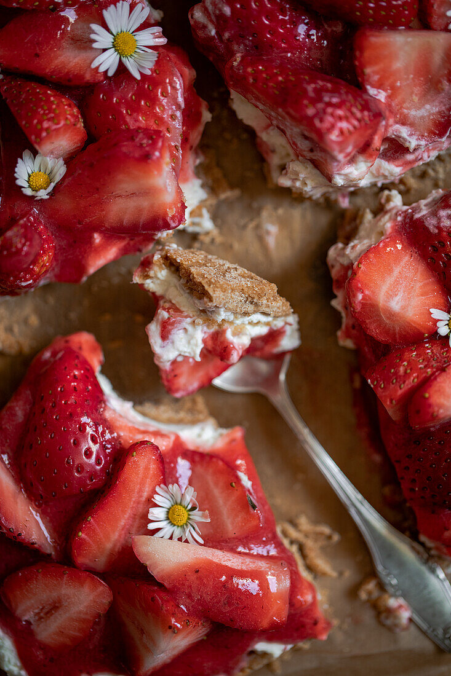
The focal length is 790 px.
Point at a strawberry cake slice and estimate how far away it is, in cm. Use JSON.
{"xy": [210, 316], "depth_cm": 20.9}
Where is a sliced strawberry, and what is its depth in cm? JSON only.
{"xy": [219, 581], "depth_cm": 20.1}
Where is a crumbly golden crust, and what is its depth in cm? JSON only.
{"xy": [223, 282], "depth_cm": 20.2}
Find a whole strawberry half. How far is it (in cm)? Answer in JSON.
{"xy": [309, 109], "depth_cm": 19.2}
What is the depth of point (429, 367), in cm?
20.1
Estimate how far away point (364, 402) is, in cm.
23.4
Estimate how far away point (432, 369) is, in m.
0.20
